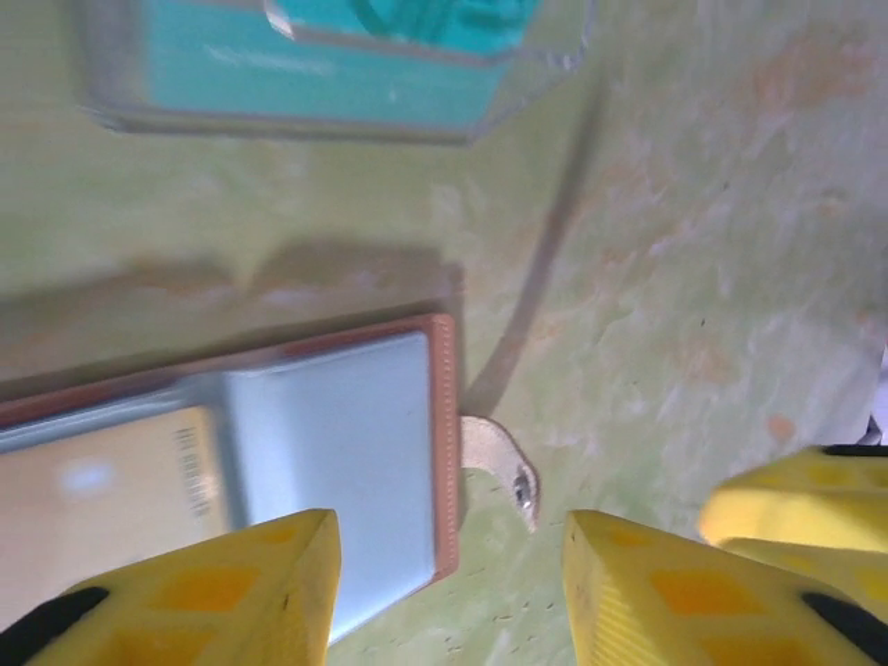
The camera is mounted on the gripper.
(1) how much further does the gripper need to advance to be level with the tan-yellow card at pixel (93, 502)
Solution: 0.7 in
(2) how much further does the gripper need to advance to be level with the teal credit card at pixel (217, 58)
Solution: 2.2 in
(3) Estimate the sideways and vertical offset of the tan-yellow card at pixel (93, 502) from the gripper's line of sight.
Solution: left by 3.2 in, down by 0.8 in
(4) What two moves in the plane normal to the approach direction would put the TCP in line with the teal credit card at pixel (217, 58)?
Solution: left by 2.0 in, up by 2.6 in
